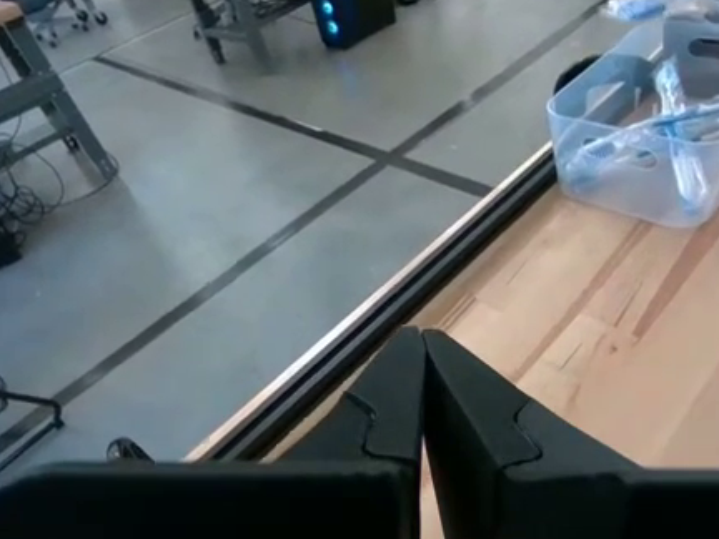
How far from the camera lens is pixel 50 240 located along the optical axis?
251.4cm

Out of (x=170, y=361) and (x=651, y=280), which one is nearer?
(x=651, y=280)

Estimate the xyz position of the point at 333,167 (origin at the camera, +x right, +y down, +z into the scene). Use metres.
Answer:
(-0.113, -0.452, 2.388)

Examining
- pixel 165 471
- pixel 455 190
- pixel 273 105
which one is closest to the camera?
pixel 165 471

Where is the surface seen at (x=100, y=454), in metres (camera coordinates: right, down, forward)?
(-0.712, 0.511, 1.494)

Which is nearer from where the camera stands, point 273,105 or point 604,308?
point 604,308

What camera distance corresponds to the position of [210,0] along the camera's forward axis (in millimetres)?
3898

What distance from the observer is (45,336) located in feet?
6.452

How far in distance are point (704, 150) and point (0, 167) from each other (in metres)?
3.108

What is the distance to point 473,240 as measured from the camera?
0.436 metres

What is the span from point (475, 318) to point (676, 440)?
0.148 m

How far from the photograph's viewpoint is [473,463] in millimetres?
69

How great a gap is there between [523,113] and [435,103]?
0.462 m

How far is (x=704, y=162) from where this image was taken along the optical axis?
1.184ft

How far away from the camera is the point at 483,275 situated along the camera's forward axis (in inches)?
16.67

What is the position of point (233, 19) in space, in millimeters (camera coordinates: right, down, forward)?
(-852, -1702, 3664)

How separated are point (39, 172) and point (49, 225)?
704 millimetres

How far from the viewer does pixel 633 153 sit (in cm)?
39.4

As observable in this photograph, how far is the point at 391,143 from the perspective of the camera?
95.24 inches

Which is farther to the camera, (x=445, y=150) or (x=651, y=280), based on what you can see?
(x=445, y=150)

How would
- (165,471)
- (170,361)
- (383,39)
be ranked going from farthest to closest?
1. (383,39)
2. (170,361)
3. (165,471)

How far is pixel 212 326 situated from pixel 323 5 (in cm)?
240.5

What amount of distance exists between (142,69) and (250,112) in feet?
5.295
